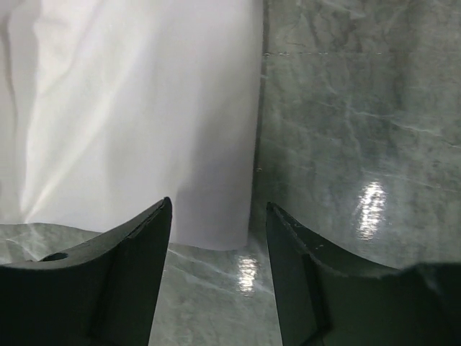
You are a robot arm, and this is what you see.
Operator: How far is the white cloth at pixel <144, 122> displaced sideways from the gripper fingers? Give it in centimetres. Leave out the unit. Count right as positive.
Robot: -5.0
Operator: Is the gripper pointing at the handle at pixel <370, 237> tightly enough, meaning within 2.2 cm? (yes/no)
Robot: not in the image
